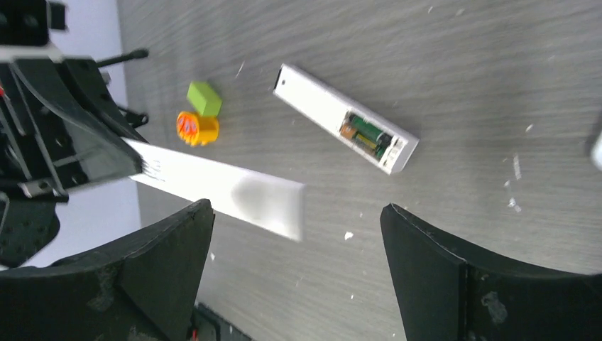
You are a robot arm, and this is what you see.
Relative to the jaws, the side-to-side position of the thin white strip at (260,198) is 1.8 centimetres to the left.
